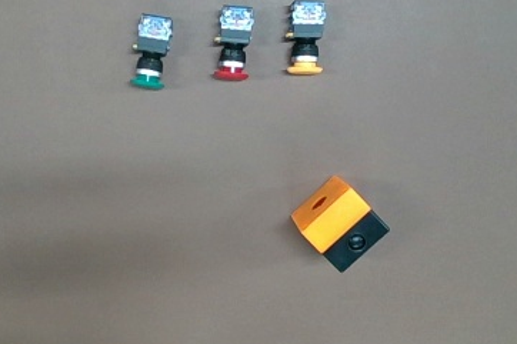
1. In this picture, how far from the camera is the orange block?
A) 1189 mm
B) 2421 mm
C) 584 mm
C
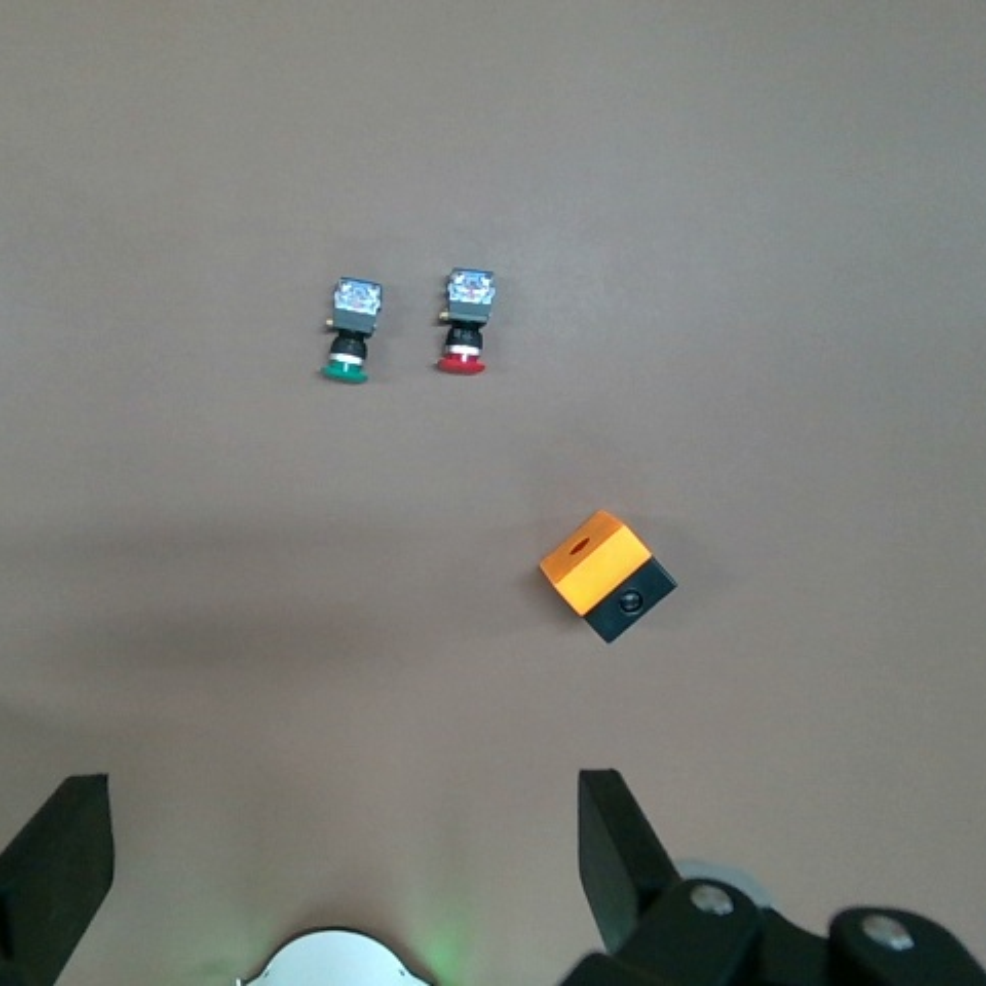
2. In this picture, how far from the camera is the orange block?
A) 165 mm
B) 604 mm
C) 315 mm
B
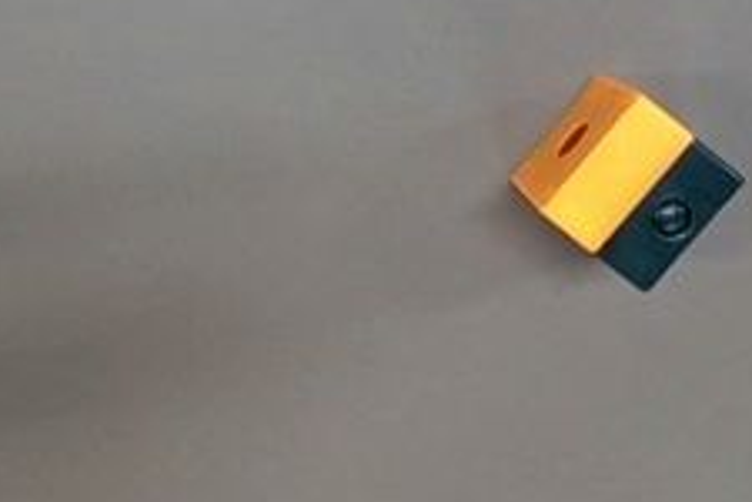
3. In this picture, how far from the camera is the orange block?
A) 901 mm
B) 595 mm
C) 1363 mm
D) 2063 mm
B
